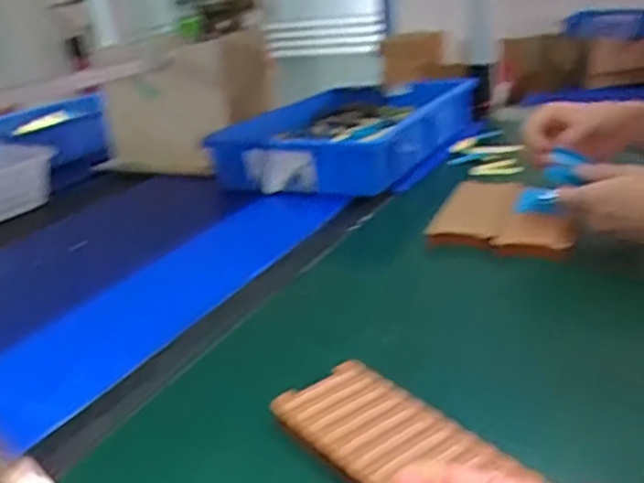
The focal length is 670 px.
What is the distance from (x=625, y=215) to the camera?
62.0 cm

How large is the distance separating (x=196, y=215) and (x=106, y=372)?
0.255 m

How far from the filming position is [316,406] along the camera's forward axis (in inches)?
17.81

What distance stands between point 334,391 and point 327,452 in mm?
52

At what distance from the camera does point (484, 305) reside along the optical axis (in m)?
0.739

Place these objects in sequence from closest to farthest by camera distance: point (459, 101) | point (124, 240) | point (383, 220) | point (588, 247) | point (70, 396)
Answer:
point (588, 247) < point (383, 220) < point (70, 396) < point (124, 240) < point (459, 101)

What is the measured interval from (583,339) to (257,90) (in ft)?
2.110

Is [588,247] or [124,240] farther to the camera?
[124,240]

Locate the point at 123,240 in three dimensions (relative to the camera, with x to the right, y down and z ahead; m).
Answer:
(-0.304, -0.002, 1.027)

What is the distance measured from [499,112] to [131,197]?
0.903 metres

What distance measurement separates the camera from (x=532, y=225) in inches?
27.85

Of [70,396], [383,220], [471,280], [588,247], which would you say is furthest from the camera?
[70,396]

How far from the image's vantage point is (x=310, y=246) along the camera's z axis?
742 millimetres

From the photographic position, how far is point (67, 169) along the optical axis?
113.7cm

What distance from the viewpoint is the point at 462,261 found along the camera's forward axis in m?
0.698

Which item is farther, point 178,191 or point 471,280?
point 178,191

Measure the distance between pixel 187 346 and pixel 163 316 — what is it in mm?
362

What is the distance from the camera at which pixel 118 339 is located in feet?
3.063

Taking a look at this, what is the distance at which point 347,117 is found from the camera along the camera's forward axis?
115.8 cm

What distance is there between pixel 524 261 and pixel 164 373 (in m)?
0.371

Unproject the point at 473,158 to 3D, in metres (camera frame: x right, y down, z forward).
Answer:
(0.235, -0.128, 1.041)

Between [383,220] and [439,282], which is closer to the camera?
[439,282]

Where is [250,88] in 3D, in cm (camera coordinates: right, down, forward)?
(-11.7, -24.9, 109.1)
